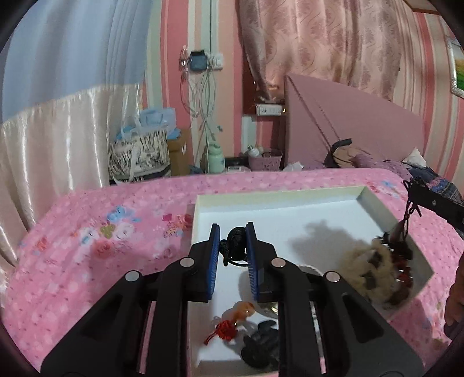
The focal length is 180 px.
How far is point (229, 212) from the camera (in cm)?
28.1
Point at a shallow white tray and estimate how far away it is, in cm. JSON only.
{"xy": [310, 227], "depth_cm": 25.3}
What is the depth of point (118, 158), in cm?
53.0
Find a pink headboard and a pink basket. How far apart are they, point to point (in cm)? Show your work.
Pink headboard: pixel (326, 111), depth ≈ 89.4 cm
Pink basket: pixel (260, 162), depth ≈ 100.6 cm
Offset in the image plane ≈ 50.3 cm
Depth offset = 100.6 - 89.4 = 11.2 cm
Distance = √(offset in the image plane² + depth offset²) = √(50.3² + 11.2²) = 51.5 cm
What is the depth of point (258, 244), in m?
0.09
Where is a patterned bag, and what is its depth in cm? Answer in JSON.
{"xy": [141, 153], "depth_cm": 56.1}
